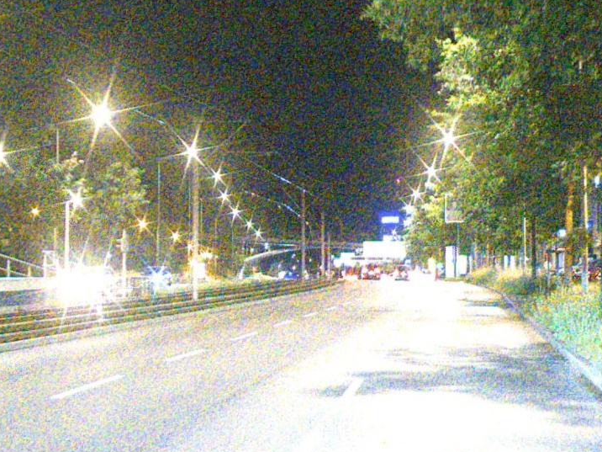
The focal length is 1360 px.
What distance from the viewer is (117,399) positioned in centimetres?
1578

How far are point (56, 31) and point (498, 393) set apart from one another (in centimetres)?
1882

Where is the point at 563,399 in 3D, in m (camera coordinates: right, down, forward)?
(3.15, 1.99, 16.06)

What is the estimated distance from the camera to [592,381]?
18.5m

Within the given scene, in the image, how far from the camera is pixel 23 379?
1850 cm

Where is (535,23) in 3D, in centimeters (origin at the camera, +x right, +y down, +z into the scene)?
(335, -275, 1918)

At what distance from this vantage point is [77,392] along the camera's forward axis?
1667 cm

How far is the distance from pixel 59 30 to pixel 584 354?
53.3 ft

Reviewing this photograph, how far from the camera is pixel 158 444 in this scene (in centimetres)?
1196

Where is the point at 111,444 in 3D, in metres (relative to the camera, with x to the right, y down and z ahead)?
(-1.63, 1.80, 12.00)

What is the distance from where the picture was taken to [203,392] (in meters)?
16.6

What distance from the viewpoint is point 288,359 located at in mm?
22377

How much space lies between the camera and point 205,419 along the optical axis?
13.8 metres

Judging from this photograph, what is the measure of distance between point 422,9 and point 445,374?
199 inches

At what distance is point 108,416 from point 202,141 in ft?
147

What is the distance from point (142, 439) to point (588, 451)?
3.98 metres

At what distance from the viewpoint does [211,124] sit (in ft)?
192
